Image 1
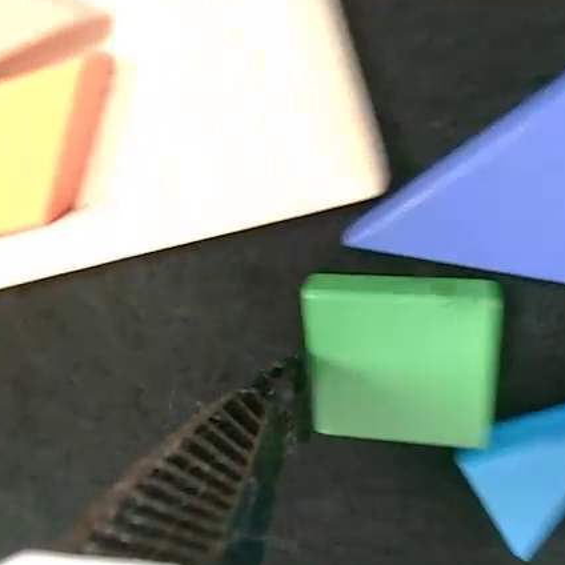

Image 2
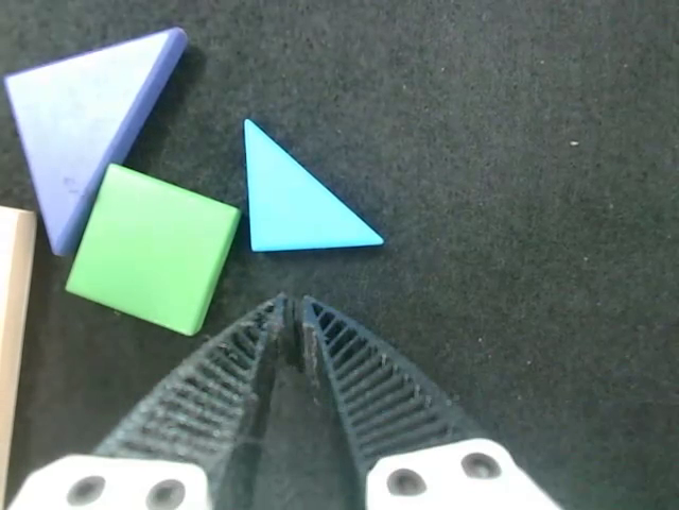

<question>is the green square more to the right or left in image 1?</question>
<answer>Right</answer>
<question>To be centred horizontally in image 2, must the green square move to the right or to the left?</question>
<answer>Right</answer>
